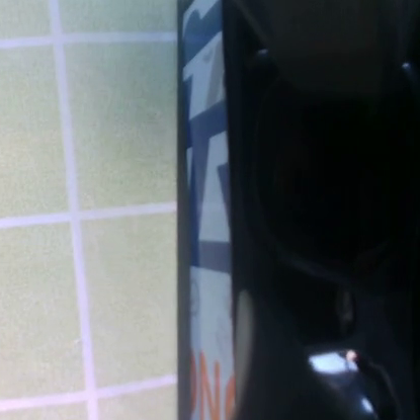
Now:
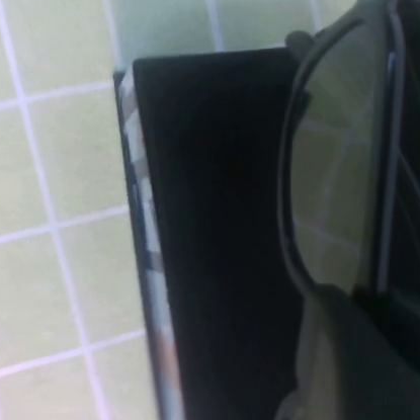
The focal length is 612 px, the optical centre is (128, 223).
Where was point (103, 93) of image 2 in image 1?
[163, 47]
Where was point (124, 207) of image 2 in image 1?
[172, 202]
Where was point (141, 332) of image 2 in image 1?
[169, 380]
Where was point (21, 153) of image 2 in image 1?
[45, 110]
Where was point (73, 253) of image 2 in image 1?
[94, 257]
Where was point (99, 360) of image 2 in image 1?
[108, 410]
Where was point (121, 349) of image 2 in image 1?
[141, 399]
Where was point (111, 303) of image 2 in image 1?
[136, 333]
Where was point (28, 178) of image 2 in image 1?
[50, 145]
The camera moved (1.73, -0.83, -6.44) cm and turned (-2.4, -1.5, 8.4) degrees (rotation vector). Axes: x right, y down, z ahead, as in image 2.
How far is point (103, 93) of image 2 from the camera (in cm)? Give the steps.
Same point in image 1: (163, 47)
Lens distortion: small
With the camera's turn undone = (163, 47) rotated by (2.4, 1.5, -8.4) degrees = (151, 14)
Shift in y = 14 − 93 = -79 px
Pixels from centre = 14 − 223 = -209 px
Depth = (focal length × move down − pixels from centre × move ahead) ÷ shift = (612 × (-0.83) − (-209) × (-6.44)) ÷ (-79) = (-507.96 − 1345.96) ÷ (-79) = -1853.92 ÷ (-79) = 23.5 cm
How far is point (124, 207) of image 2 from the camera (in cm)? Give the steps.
Same point in image 1: (172, 202)
Lens distortion: small
With the camera's turn undone = (172, 202) rotated by (2.4, 1.5, -8.4) degrees = (183, 169)
Shift in x = 183 − 124 = 59 px
Pixels from centre = 183 − 128 = 55 px
Depth = (focal length × move right − pixels from centre × move ahead) ÷ shift = (612 × 1.73 − 55 × (-6.44)) ÷ 59 = (1058.76 − (-354.2)) ÷ 59 = 1412.96 ÷ 59 = 23.9 cm
